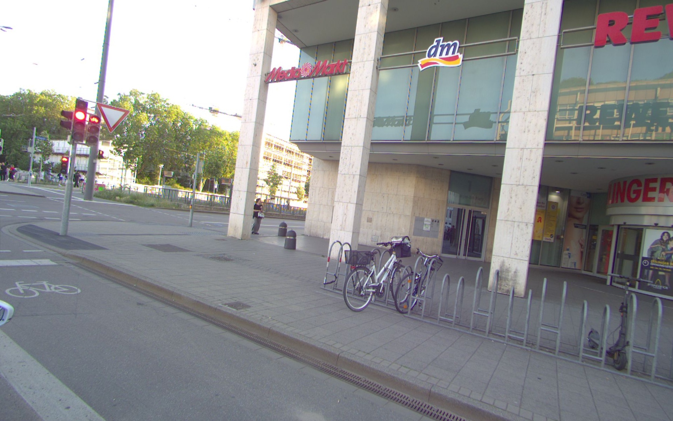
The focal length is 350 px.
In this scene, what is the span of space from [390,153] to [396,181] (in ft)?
8.56

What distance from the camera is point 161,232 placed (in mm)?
13100

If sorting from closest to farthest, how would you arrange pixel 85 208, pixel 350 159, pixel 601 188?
pixel 350 159
pixel 601 188
pixel 85 208

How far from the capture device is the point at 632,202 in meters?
12.8

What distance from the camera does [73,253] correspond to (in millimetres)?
7352

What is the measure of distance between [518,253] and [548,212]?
11.1 meters

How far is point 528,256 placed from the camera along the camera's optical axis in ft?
28.5

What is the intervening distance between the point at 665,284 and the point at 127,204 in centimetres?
3070

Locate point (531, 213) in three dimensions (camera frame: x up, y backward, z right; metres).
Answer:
(0.15, -8.70, 4.87)

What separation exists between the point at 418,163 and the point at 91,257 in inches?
521

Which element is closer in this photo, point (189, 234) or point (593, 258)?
point (189, 234)

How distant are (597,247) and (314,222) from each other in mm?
14705

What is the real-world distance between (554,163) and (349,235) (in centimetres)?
797

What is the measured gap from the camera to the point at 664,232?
12.1m

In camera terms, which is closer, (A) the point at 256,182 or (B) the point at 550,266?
(A) the point at 256,182

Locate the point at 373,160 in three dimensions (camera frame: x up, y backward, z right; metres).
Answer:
(2.82, -16.95, 1.73)

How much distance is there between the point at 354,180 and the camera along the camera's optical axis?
11.4m

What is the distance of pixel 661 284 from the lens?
1202 centimetres

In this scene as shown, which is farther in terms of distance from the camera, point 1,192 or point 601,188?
point 1,192

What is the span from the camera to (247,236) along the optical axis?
564 inches

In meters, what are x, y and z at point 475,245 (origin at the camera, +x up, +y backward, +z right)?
(-1.68, -23.97, 9.50)

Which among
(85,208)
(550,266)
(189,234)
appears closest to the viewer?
(189,234)

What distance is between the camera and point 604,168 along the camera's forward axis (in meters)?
12.3
